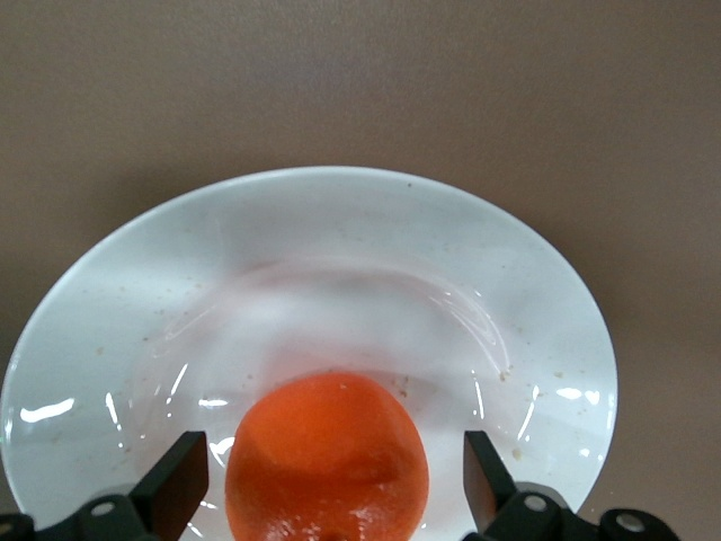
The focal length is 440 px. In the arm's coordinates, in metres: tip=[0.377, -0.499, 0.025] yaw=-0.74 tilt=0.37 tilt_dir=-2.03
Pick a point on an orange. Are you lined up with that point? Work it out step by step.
Orange: at (328, 457)
Going straight down, the gripper lands at: (336, 440)
Gap right in the picture ≈ -0.004 m
Gap up in the picture ≈ 0.016 m (as if seen from straight overhead; perspective puts the point's pixel below the landing spot)
Picture right, in the arm's axes = (cos(yaw), sin(yaw)) = (cos(-0.74), sin(-0.74)) = (0.738, -0.674)
Picture up, in the arm's axes = (-sin(yaw), cos(yaw)) = (0.674, 0.738)
Move = gap right × picture right + gap up × picture up = -0.004 × (0.738, -0.674) + 0.016 × (0.674, 0.738) = (0.008, 0.015) m
Target = tip + move = (0.377, -0.499) + (0.008, 0.015) = (0.385, -0.484) m
Length of the move = √(0.008² + 0.015²) = 0.017 m
Lined up (within 0.02 m)? 0.017 < 0.02, so yes
